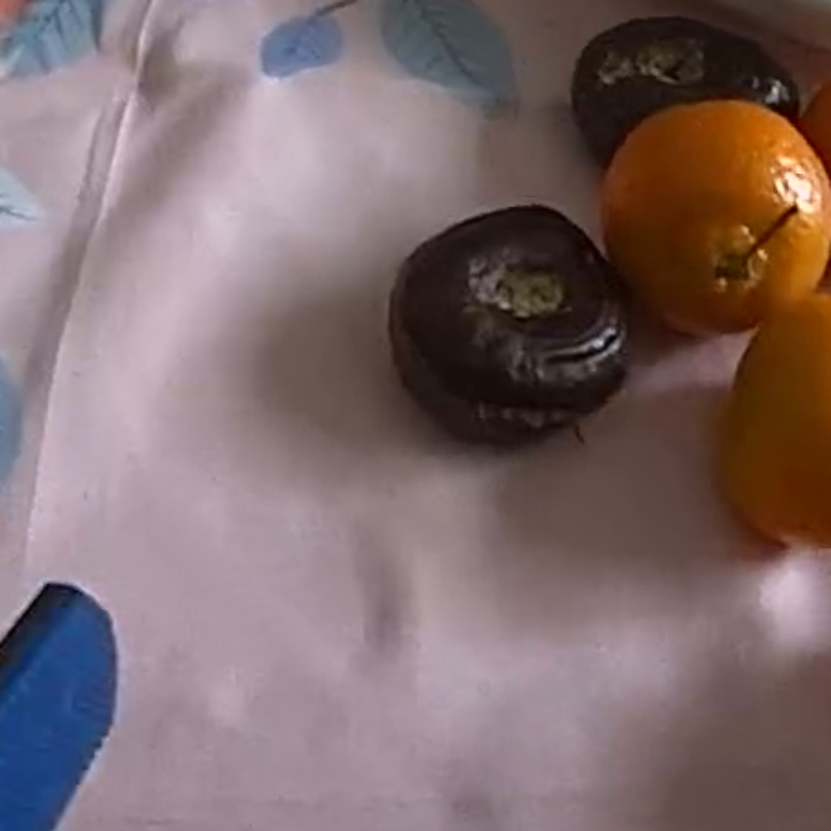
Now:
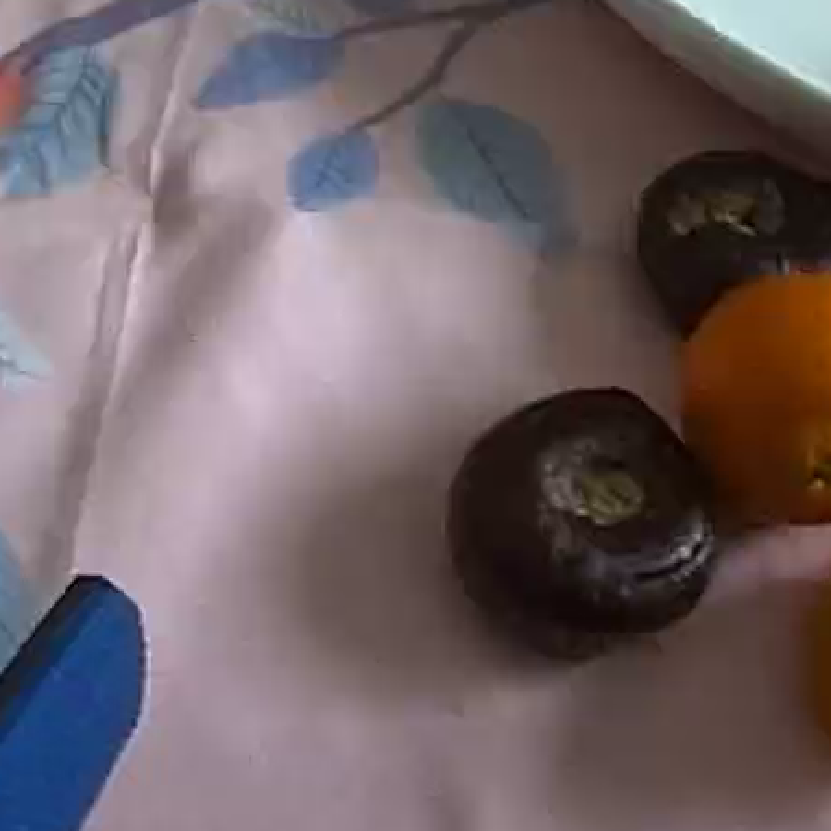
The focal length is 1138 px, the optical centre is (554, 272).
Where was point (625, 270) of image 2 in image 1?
[560, 121]
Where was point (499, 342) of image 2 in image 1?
[444, 180]
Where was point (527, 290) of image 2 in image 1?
[473, 141]
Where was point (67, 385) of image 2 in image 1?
[57, 224]
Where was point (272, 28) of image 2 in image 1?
out of view
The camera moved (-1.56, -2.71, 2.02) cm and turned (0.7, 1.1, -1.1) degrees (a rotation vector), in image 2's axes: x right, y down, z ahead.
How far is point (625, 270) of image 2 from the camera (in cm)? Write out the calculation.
Match in image 1: (560, 121)
Lens distortion: small
Without the rotation = (560, 121) rotated by (-0.7, -1.1, 1.1) degrees = (541, 135)
Disparity in y = 135 - 270 = -135 px
Pixels from centre = 135 - 272 = -137 px
Depth = (focal length * move down - pixels from centre * move ahead) / disparity = (1138 * (-2.71) - (-137) * 2.02) / (-135) = (-3083.98 - (-276.74)) / (-135) = -2807.24 / (-135) = 20.8 cm
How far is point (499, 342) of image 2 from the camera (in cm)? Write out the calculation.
Match in image 1: (444, 180)
Lens distortion: small
Without the rotation = (444, 180) rotated by (-0.7, -1.1, 1.1) degrees = (424, 192)
Disparity in y = 192 - 342 = -150 px
Pixels from centre = 192 - 272 = -80 px
Depth = (focal length * move down - pixels from centre * move ahead) / disparity = (1138 * (-2.71) - (-80) * 2.02) / (-150) = (-3083.98 - (-161.6)) / (-150) = -2922.38 / (-150) = 19.5 cm
